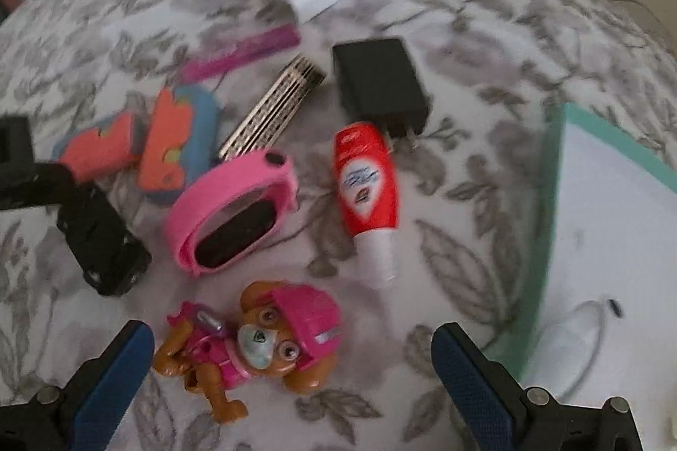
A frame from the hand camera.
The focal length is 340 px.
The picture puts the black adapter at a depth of 154 mm.
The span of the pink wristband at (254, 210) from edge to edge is 58 mm.
